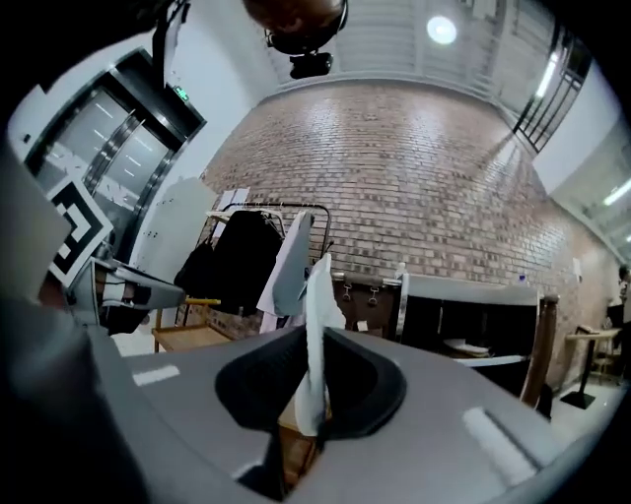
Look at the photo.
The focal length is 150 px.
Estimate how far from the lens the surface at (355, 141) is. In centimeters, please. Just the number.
138.0
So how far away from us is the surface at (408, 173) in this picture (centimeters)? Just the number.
111.7
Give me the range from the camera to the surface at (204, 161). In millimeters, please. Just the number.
2026
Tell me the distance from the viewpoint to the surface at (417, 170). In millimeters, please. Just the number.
1104
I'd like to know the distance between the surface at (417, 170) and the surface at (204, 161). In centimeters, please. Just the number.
317.1
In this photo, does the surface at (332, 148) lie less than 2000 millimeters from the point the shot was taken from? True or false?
true
